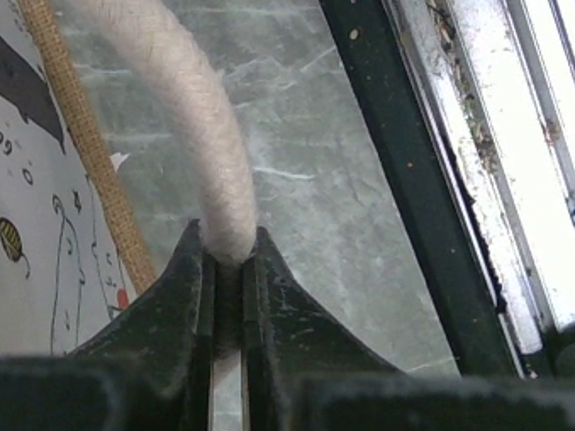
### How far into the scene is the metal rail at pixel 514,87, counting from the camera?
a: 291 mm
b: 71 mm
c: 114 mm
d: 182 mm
a: 291 mm

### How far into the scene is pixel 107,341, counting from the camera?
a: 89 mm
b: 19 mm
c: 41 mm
a: 89 mm

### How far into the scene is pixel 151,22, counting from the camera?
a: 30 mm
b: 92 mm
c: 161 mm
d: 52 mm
b: 92 mm

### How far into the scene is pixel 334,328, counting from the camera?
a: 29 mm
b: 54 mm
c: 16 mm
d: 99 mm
d: 99 mm

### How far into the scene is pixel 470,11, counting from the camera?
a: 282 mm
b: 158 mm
a: 282 mm

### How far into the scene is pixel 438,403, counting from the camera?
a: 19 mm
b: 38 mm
b: 38 mm

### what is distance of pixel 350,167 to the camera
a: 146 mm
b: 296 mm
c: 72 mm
b: 296 mm

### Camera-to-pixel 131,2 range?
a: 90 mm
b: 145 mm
a: 90 mm

